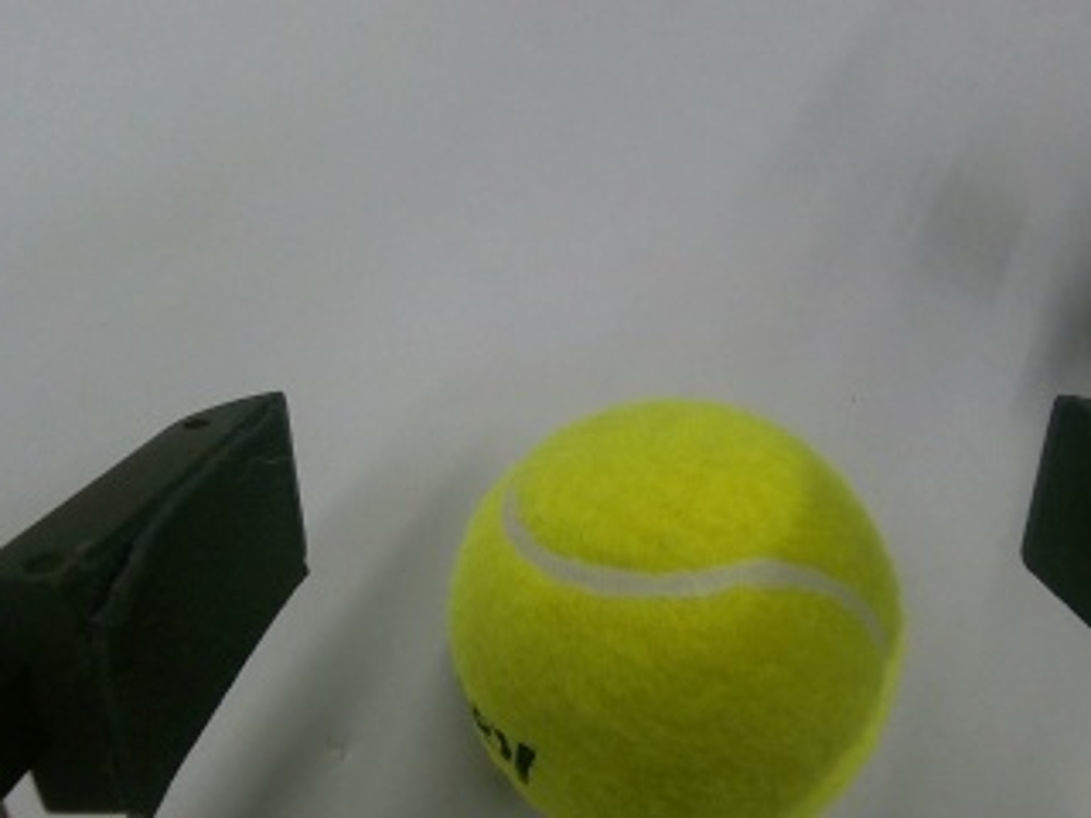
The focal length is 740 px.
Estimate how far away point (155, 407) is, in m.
0.145
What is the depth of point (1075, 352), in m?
0.211
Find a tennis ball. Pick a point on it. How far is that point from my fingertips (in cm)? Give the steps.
Where the fingertips would meet: at (649, 422), depth ≈ 11.2 cm
Tennis ball: at (676, 591), depth ≈ 8.3 cm
Ahead = object depth − fingertip depth = 8.3 − 11.2 = -2.9 cm
Right of the fingertips ≈ 0.1 cm
Down from the fingertips ≈ 1.8 cm
Distance = √(ahead² + right² + down²) = √((-2.9)² + 0.1² + 1.8²) = 3.4 cm
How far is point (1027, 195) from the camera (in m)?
0.238
